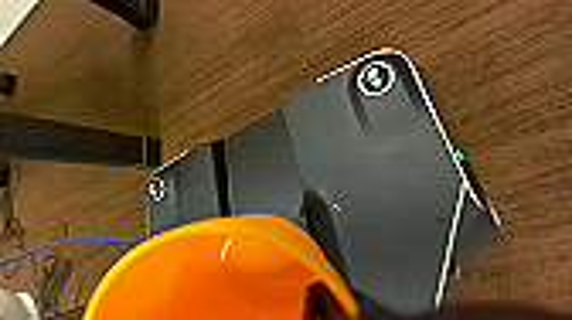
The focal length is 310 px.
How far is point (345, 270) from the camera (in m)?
0.45
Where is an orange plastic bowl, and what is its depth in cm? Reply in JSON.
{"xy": [246, 287], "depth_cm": 16.3}
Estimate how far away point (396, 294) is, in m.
0.41
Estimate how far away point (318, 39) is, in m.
0.80
